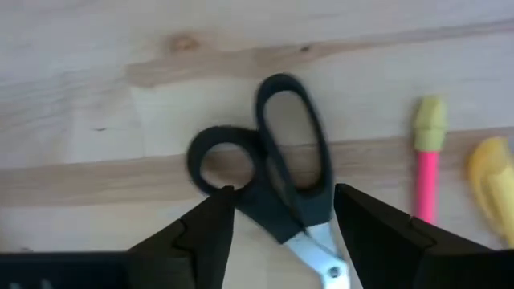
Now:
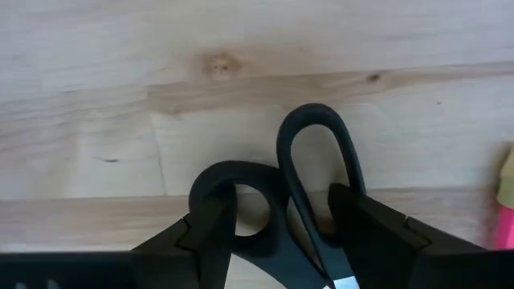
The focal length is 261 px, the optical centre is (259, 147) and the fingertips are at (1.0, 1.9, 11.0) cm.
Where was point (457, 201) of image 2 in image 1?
[387, 151]
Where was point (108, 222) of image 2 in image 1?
[103, 181]
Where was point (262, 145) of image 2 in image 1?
[225, 108]
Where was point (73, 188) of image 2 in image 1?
[71, 155]
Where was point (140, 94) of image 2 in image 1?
[122, 73]
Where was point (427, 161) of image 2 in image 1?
[359, 117]
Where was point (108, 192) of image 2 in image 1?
[100, 155]
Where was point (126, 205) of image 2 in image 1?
[116, 166]
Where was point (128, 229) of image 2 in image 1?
[120, 186]
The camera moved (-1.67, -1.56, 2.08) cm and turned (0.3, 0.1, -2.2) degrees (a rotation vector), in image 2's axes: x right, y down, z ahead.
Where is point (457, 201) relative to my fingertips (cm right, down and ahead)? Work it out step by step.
In image 1: (387, 151)
Lens distortion: small
With the camera's turn undone = (387, 151) rotated by (-0.3, -0.1, 2.2) degrees = (386, 157)
Shift in x = 386 - 457 = -71 px
Pixels from centre = 386 - 259 = 127 px
Depth = (focal length × move right - pixels from centre × move ahead) / shift = (261 × (-1.67) - 127 × 2.08) / (-71) = (-435.87 - 264.16) / (-71) = -700.03 / (-71) = 9.9 cm
Right of the camera = (x - centre x) × depth / focal length = (457 - 259) × 9.9 / 261 = 7.5 cm
Down from the camera = (y - centre y) × depth / focal length = (201 - 147) × 9.9 / 261 = 2.0 cm
From the fingertips = (right, down, depth) - fingertips = (7.5, 2.0, 9.9) - (1.0, 1.9, 11.0) = (6.5, 0.1, -1.1) cm
Between the fingers? no
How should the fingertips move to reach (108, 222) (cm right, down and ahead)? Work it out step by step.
In image 1: (103, 181)
Lens distortion: small
With the camera's turn undone = (103, 181) rotated by (-0.3, -0.1, 2.2) degrees = (101, 176)
Shift in y = 176 - 222 = -46 px
Pixels from centre = 176 - 147 = 29 px
Depth = (focal length × move down - pixels from centre × move ahead) / shift = (261 × (-1.56) - 29 × 2.08) / (-46) = (-407.16 - 60.32) / (-46) = -467.48 / (-46) = 10.2 cm
Right of the camera = (x - centre x) × depth / focal length = (108 - 259) × 10.2 / 261 = -5.9 cm
Down from the camera = (y - centre y) × depth / focal length = (222 - 147) × 10.2 / 261 = 2.9 cm
From the fingertips = (right, down, depth) - fingertips = (-5.9, 2.9, 10.2) - (1.0, 1.9, 11.0) = (-6.9, 1.0, -0.8) cm
Between the fingers? no
